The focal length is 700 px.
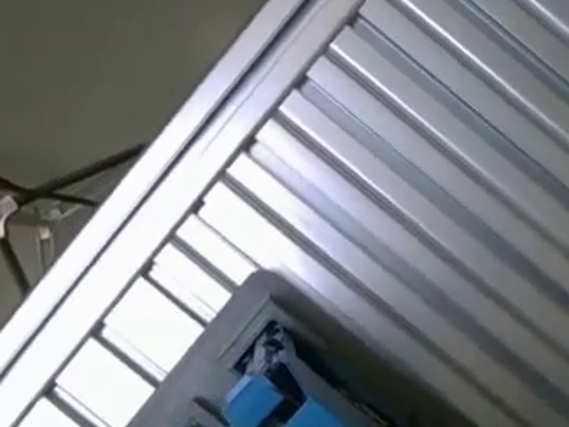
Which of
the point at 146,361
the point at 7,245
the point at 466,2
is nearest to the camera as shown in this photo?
the point at 146,361

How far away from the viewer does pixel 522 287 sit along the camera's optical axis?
0.35m

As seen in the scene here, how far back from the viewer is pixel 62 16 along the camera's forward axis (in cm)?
117.6

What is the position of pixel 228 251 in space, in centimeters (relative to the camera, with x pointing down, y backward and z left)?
(1.9, -34.6, 2.8)

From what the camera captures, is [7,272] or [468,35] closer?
[468,35]

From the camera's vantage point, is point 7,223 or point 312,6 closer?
point 312,6

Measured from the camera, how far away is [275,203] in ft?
1.15

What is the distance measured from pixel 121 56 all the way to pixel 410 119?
2.970 ft

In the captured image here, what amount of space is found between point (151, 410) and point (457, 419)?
152 mm

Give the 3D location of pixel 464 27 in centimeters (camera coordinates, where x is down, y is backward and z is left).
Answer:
(-9.2, -36.0, -8.9)

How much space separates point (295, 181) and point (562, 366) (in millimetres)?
162

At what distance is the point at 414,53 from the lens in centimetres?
35.8

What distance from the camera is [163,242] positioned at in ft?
1.14

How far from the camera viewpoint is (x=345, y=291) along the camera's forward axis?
345mm

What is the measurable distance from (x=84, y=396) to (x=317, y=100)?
189mm

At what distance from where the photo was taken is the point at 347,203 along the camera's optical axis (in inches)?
13.77

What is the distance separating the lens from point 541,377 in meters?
0.34

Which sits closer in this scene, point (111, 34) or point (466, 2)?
point (466, 2)

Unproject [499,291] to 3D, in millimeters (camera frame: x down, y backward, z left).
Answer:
(39, -347, -107)

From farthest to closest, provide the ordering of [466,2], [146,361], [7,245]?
1. [7,245]
2. [466,2]
3. [146,361]

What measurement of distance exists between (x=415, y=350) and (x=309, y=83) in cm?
14.4

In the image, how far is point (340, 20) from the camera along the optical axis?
1.177 ft

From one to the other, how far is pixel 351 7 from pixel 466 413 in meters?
0.21
